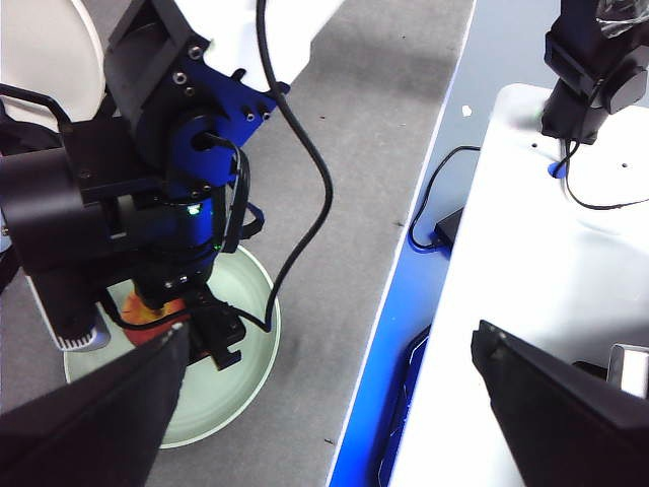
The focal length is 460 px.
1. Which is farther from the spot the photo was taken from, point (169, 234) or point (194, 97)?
point (169, 234)
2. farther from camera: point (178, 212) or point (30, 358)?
point (30, 358)
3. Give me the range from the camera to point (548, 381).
95 millimeters
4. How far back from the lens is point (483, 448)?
392 millimeters
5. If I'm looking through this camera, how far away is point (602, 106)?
419 millimeters
